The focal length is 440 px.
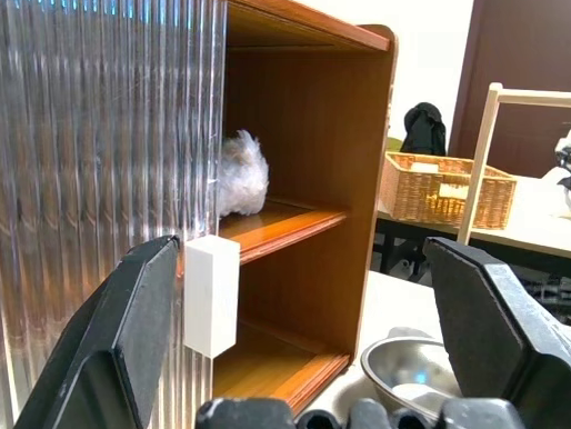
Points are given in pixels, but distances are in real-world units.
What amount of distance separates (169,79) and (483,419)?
18.4cm

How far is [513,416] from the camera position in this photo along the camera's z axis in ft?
0.201

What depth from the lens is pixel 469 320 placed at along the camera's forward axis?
88 millimetres

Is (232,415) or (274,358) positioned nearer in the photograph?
(232,415)

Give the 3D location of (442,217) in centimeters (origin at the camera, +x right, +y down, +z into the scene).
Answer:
(41.8, 0.7, 118.5)

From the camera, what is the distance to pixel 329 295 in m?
0.492

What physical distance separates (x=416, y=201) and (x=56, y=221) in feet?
3.651

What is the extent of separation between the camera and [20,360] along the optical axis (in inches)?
6.22

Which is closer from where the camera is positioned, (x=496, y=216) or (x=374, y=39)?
(x=374, y=39)

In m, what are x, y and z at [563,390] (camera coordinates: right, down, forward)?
(0.044, 0.028, 0.069)

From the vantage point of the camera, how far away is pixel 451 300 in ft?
0.317

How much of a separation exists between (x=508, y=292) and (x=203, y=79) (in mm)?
175

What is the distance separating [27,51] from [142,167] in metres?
0.065

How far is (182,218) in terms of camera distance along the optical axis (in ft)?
0.724

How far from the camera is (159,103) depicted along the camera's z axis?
198 millimetres

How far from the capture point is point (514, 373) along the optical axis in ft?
0.238

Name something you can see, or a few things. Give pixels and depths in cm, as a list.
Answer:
- wicker basket (442, 189): 116.1 cm

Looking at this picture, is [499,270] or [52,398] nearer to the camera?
[52,398]
